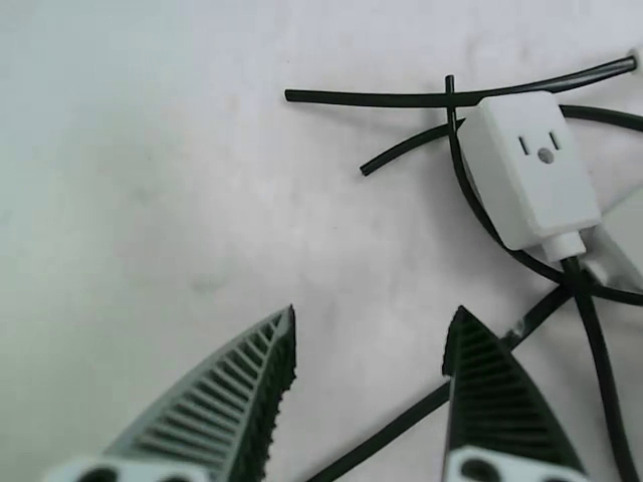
- What's the distance from my viewpoint to point [32, 252]?
- approximately 19.5 centimeters
- How much is the distance from point [557, 156] to point [32, 252]?
- approximately 20.6 centimeters
- Estimate the true distance between point [218, 442] and point [122, 53].
- approximately 18.7 centimeters
- distance camera point [600, 15]
- approximately 17.2 centimeters
- Which is closest to the camera between point [97, 352] and point [580, 225]?
- point [580, 225]
